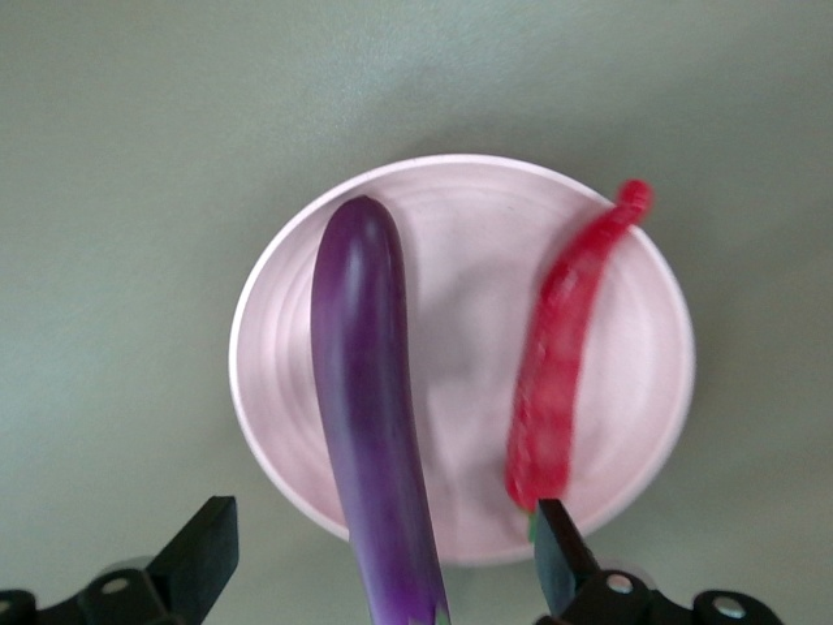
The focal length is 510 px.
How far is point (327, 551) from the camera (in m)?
0.285
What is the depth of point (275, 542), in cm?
28.4
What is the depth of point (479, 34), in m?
0.189
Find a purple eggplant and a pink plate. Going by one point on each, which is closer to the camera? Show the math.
Purple eggplant: at (359, 324), depth: about 17.9 cm
Pink plate: at (484, 222), depth: about 20.9 cm
Compare the depths: 17.9 < 20.9
Answer: purple eggplant
